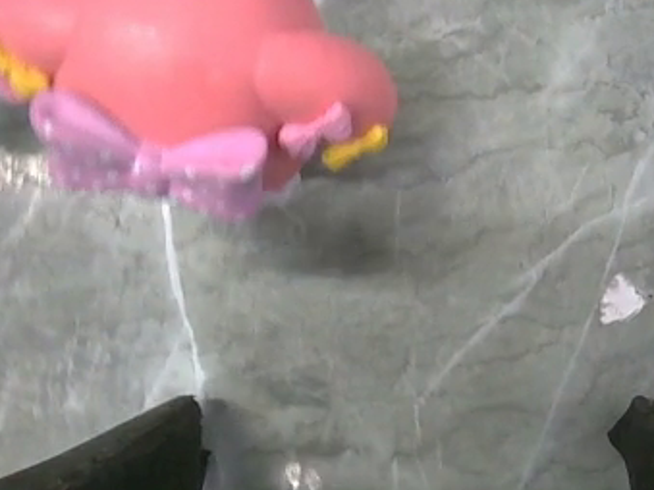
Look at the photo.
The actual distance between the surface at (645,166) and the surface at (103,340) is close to 4.5 inches.
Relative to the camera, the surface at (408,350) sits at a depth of 5.9 inches.
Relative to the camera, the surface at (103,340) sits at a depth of 6.3 inches.
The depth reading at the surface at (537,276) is 5.8 inches.
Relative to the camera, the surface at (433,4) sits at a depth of 6.0 inches.
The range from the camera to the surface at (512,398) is 5.7 inches.
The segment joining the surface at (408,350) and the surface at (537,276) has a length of 1.2 inches.
